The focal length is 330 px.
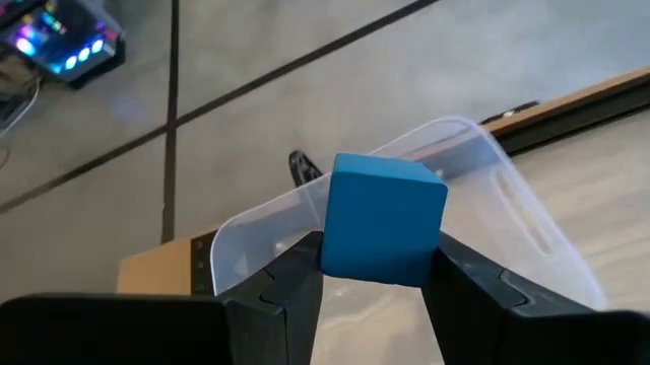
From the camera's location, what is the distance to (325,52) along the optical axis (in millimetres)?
1604

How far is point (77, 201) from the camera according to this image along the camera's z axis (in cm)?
184.9

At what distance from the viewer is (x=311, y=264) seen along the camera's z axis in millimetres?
77

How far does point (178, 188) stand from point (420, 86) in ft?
3.962

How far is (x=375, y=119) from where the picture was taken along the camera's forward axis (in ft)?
4.381

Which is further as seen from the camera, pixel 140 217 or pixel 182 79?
pixel 182 79

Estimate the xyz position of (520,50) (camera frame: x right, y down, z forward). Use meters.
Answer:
(0.725, -0.511, 1.225)

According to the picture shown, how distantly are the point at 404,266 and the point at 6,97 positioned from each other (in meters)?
3.633

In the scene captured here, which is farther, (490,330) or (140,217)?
(140,217)

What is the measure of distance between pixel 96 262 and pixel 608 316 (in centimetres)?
197.2

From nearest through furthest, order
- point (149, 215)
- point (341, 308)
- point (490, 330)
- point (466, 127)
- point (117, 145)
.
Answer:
1. point (490, 330)
2. point (466, 127)
3. point (341, 308)
4. point (149, 215)
5. point (117, 145)

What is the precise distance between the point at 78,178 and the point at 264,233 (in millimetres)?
2210

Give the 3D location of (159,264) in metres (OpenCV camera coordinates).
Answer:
(-0.174, 0.082, 0.339)

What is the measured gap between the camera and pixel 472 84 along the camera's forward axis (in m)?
1.237

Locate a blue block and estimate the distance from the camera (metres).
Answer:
(385,215), 0.084 metres

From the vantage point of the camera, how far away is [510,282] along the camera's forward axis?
66 millimetres

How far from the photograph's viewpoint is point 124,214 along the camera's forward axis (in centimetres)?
166.2

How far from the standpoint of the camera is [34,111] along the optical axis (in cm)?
252.1

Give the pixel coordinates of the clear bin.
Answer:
(513, 193)
